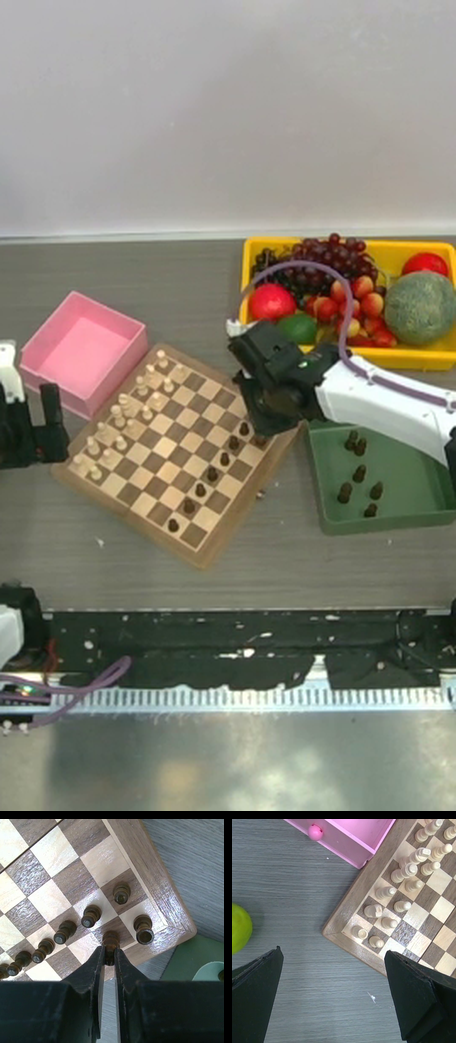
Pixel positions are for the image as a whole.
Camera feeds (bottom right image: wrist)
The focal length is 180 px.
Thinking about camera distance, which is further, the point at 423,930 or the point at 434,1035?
the point at 423,930

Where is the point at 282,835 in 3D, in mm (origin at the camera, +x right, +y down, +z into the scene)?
(-86, -134, 254)

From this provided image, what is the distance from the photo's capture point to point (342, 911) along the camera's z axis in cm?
24.9

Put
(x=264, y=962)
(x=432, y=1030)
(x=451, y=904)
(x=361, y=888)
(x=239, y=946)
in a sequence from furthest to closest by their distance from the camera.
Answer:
(x=451, y=904) → (x=361, y=888) → (x=239, y=946) → (x=264, y=962) → (x=432, y=1030)

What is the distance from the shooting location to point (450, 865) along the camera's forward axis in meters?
0.265

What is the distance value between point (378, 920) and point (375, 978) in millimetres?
98

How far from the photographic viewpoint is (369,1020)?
299 mm

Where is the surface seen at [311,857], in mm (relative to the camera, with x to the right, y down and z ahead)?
(-47, -105, 262)

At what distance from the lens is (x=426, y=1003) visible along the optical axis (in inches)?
3.43

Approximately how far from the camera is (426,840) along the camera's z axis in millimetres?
256

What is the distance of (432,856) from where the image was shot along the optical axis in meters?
0.258

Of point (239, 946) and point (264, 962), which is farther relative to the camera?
point (239, 946)

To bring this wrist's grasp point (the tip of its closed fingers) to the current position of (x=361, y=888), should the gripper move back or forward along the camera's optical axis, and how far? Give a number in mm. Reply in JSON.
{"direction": "forward", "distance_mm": 101}

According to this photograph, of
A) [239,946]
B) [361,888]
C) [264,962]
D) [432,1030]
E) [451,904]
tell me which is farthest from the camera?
[451,904]

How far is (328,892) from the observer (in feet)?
0.884

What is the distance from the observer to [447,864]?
0.264 m

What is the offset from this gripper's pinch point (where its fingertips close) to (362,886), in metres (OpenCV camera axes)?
(0.033, -0.079, 0.101)

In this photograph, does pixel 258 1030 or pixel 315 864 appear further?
pixel 315 864

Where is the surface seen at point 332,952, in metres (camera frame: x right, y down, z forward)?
(-0.018, 0.033, 0.279)

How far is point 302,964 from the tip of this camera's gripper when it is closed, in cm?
14.1

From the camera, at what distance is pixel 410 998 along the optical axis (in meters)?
0.104

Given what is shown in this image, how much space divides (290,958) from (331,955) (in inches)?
2.45

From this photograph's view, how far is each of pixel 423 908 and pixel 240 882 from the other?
0.262 meters

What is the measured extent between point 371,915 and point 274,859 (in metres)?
0.157

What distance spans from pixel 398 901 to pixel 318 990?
0.580 ft

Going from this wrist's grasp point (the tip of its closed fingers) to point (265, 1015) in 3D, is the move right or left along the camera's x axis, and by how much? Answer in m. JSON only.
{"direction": "left", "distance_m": 0.040}

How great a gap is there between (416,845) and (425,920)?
0.105 metres
